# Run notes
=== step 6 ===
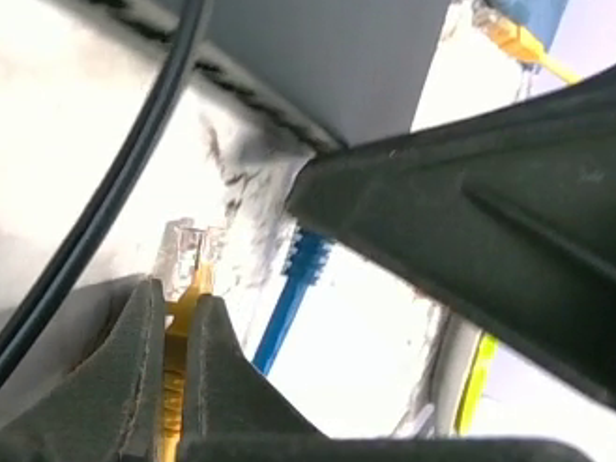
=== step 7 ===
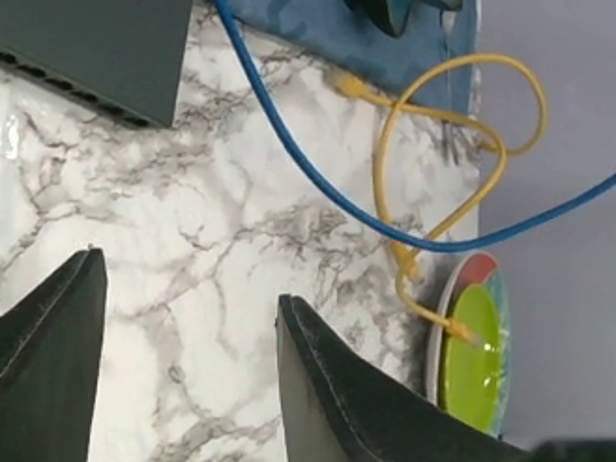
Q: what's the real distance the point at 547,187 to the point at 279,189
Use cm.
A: 43.2cm.
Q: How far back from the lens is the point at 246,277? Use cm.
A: 43.2cm.
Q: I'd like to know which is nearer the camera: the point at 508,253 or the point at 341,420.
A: The point at 341,420.
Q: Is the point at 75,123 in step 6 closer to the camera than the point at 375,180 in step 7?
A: Yes.
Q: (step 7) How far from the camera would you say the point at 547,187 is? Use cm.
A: 80.0cm.
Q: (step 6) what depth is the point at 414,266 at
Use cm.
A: 16.1cm.
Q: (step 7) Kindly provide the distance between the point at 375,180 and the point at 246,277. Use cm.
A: 17.7cm.
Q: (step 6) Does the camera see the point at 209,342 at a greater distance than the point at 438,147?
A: No.
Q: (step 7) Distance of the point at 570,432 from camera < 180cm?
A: Yes.
